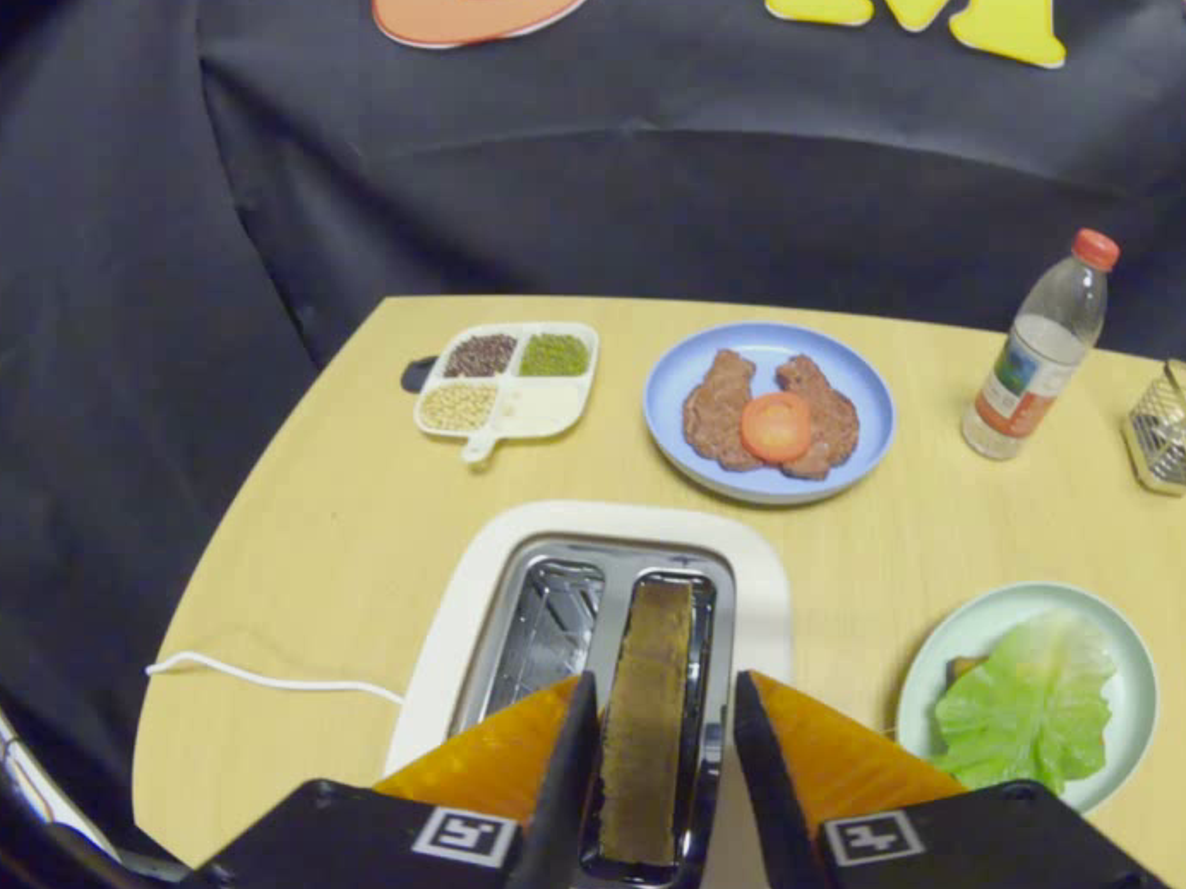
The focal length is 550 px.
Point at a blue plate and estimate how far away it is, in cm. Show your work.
Position in the image: (770, 341)
Edges: (645, 413), (893, 413)
Apparent size = 893 − 645 = 248 px
Physical size ≈ 21.0 cm
Depth = focal length × physical size / apparent size = 550 × 21.0 / 248 = 46.6 cm
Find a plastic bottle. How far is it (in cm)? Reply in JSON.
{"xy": [1066, 304], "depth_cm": 30.3}
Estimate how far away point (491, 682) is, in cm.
16.0
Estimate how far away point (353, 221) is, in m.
0.604
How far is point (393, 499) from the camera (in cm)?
40.7
